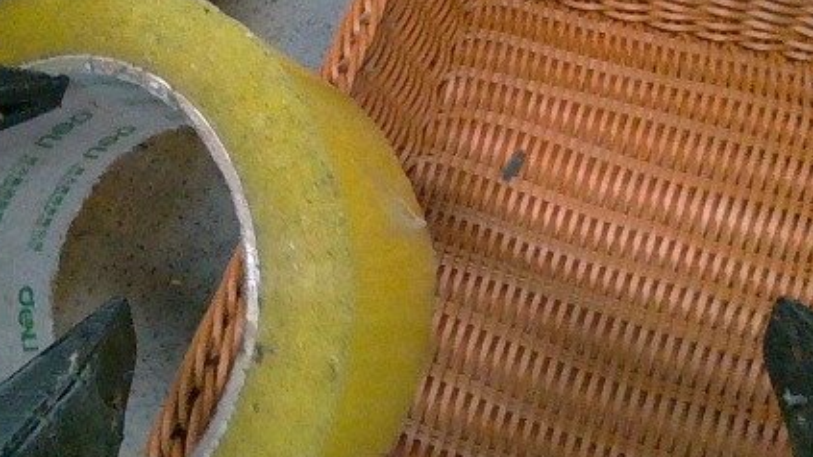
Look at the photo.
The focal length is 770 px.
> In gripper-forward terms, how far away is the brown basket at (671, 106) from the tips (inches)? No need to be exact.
Approx. 9 in.
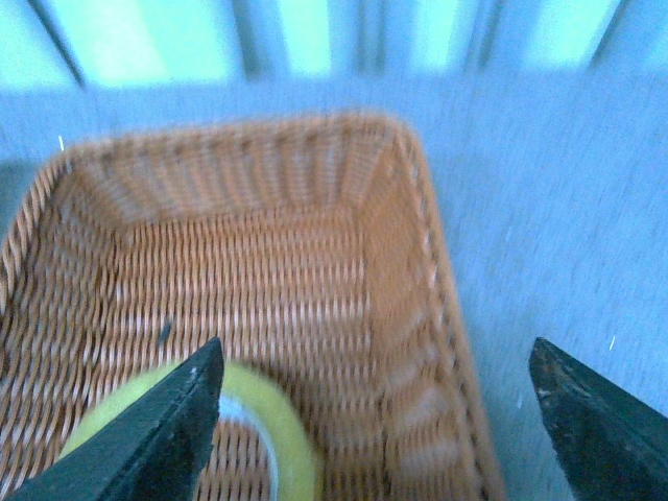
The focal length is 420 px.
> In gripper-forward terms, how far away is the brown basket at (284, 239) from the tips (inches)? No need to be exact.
Approx. 7 in.
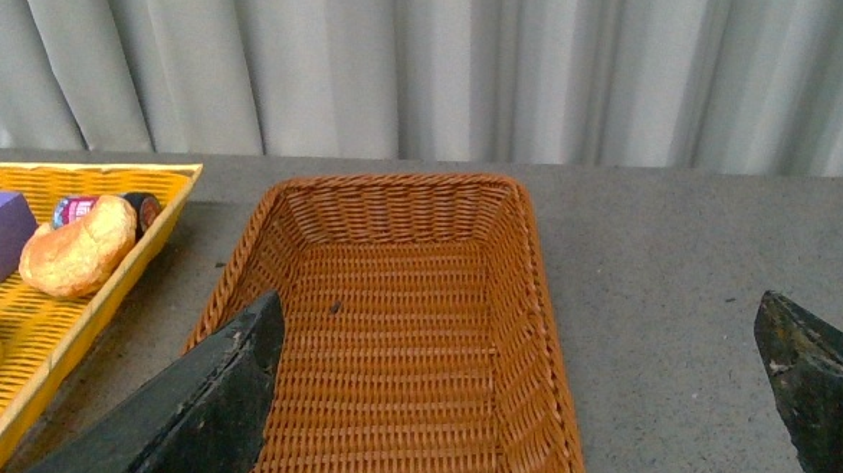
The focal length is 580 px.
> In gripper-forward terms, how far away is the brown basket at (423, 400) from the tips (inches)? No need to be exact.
Approx. 7 in.
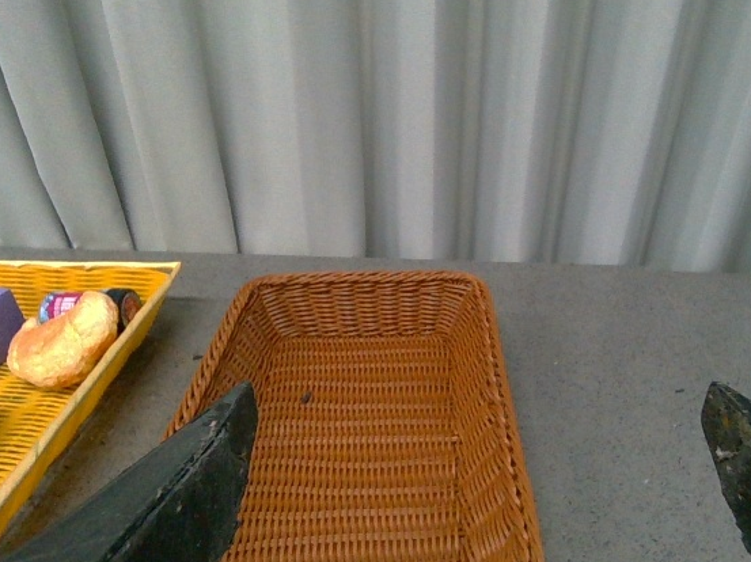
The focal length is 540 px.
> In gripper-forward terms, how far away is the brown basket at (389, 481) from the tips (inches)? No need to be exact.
Approx. 8 in.
